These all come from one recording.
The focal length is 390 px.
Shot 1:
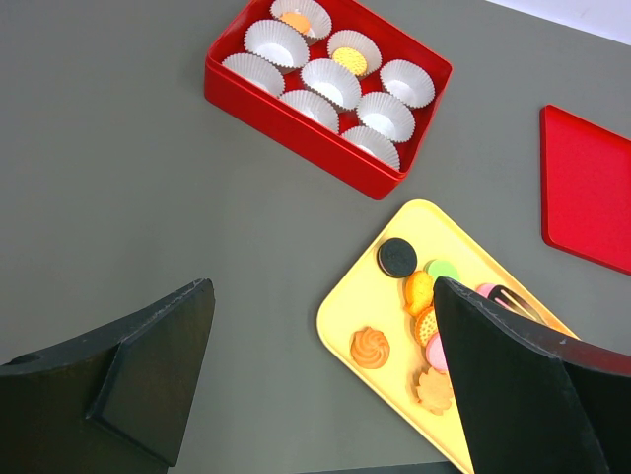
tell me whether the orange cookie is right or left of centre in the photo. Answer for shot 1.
right
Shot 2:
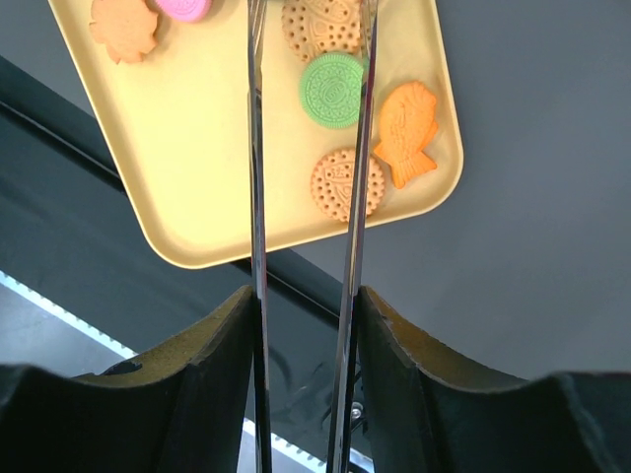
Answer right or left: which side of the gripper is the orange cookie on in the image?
left
